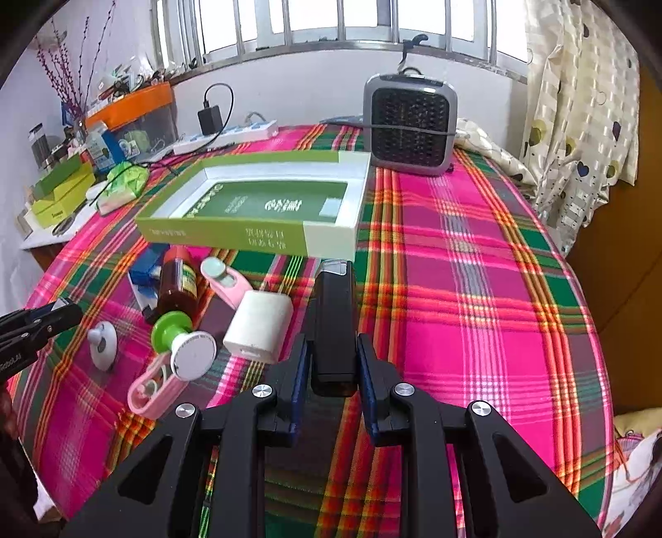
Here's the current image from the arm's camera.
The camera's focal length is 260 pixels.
the point at <404, 219> camera range (centimeters) ... 23.5
sensor-to-point at <438, 216> distance (centimeters) ... 23.7
line length the point at <404, 134> to the point at <438, 216> (centimeters) ... 11.6
the point at <404, 134> distance from lens (centimeters) ... 26.3
the point at <418, 298> distance from viewpoint (centimeters) ... 17.1
the point at <501, 174> depth (centimeters) ... 33.1
